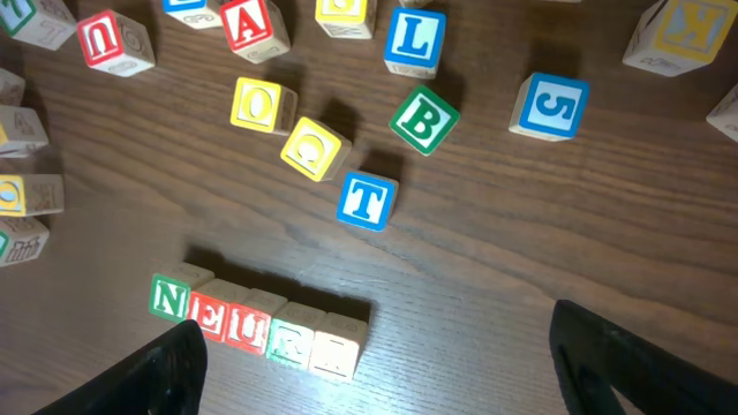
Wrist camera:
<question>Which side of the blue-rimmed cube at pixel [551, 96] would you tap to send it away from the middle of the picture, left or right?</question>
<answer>Left.</answer>
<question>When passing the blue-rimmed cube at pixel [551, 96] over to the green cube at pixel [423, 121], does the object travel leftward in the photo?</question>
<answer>Yes.</answer>
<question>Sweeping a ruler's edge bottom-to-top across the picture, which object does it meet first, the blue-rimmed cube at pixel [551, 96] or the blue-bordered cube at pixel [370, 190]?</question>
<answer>The blue-bordered cube.</answer>
